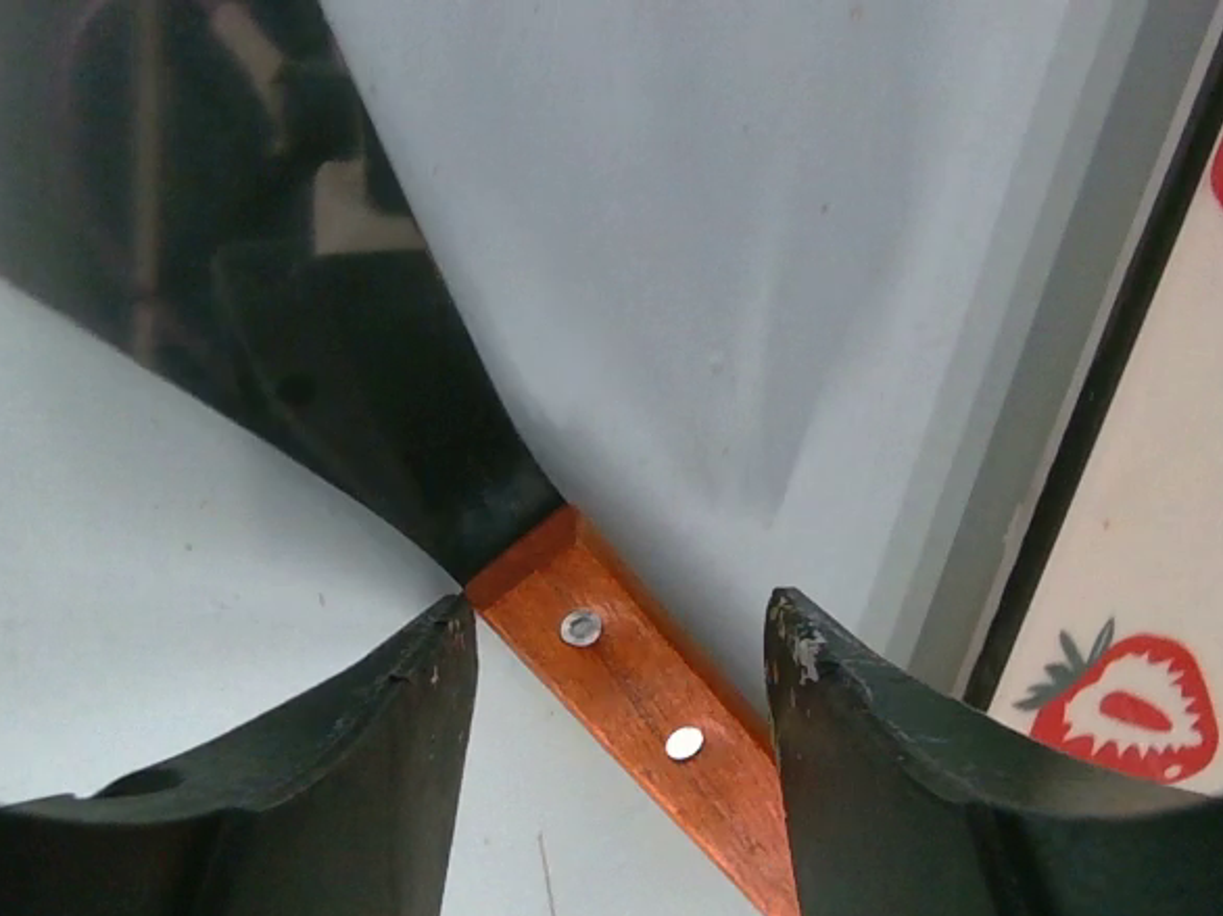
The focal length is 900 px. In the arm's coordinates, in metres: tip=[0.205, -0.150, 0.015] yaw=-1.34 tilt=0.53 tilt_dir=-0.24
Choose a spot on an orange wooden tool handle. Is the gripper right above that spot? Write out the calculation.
Orange wooden tool handle: at (673, 731)
Spot straight below the gripper: (614, 616)
Offset right in the image ≈ 0.009 m
Offset up in the image ≈ -0.020 m
Image right, in the arm's axes = (cos(yaw), sin(yaw)) = (cos(-1.34), sin(-1.34)) = (0.229, -0.973)
Image up, in the arm's axes = (-sin(yaw), cos(yaw)) = (0.973, 0.229)
Move = offset right * image right + offset up * image up = 0.009 * (0.229, -0.973) + (-0.020) * (0.973, 0.229) = (-0.017, -0.013) m
New position = tip + move = (0.205, -0.150) + (-0.017, -0.013) = (0.188, -0.163) m
Distance to move = sqrt((-0.017)^2 + (-0.013)^2) = 0.021 m
Lined up (within 0.02 m)? 0.021 >= 0.02, so no
